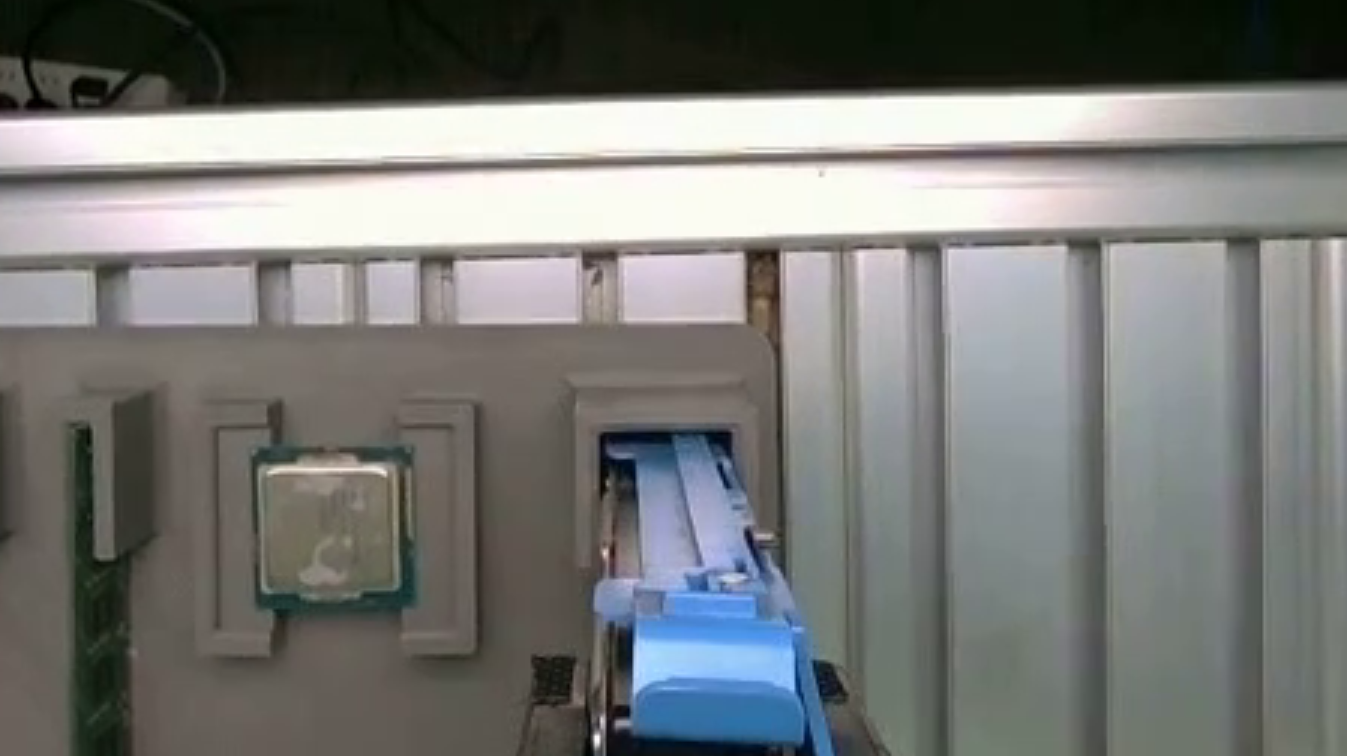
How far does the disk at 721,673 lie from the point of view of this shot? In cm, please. 12.8 centimeters from the camera.
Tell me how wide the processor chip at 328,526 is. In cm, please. Somewhere near 3.6 centimeters.
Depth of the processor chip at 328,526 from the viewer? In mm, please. Its depth is about 271 millimeters.
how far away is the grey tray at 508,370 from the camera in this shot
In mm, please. I'd estimate 284 millimeters.
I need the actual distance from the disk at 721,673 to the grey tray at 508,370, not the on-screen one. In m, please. roughly 0.161 meters
